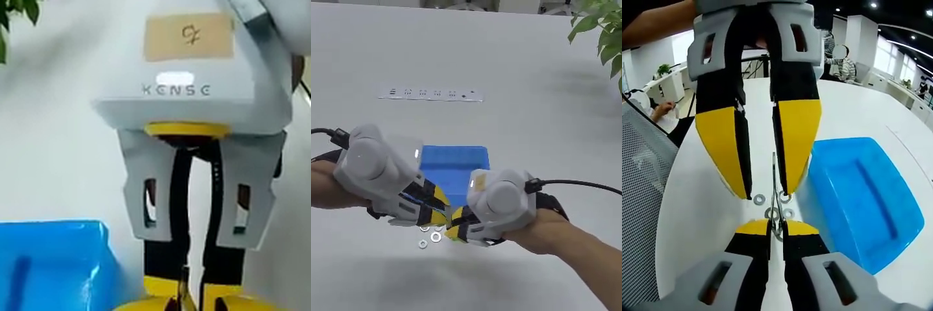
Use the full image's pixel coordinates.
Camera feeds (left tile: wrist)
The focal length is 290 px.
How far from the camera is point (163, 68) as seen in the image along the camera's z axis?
0.077 meters

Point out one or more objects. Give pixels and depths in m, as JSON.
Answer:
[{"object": "blue container", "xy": [24, 304], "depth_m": 0.219}]

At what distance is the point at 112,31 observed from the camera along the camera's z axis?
70.5 cm

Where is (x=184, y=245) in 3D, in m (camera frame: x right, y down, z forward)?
(0.016, 0.050, 0.158)

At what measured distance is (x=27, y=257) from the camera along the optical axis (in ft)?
0.822

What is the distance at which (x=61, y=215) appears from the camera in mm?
292

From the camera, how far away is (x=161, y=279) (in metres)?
0.152

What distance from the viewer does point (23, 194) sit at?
324 millimetres

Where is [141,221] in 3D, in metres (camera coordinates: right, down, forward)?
(-0.008, 0.035, 0.154)

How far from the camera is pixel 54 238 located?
0.734 ft

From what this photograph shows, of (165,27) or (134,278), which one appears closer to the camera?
(165,27)

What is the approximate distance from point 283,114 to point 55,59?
0.625 m

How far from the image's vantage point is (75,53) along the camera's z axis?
0.628 metres

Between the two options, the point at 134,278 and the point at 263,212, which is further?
the point at 134,278

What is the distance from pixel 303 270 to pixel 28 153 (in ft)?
1.175

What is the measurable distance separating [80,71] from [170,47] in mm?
510

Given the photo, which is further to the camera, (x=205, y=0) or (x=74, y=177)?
(x=74, y=177)
